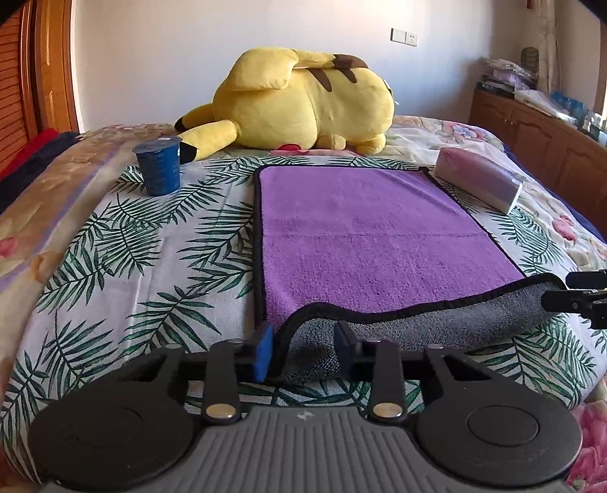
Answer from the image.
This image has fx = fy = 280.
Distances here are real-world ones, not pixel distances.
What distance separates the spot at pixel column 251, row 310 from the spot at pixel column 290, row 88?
0.456 m.
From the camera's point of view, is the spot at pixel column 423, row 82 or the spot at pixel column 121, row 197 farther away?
The spot at pixel column 423, row 82.
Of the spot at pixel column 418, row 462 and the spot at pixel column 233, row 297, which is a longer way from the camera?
The spot at pixel column 233, row 297.
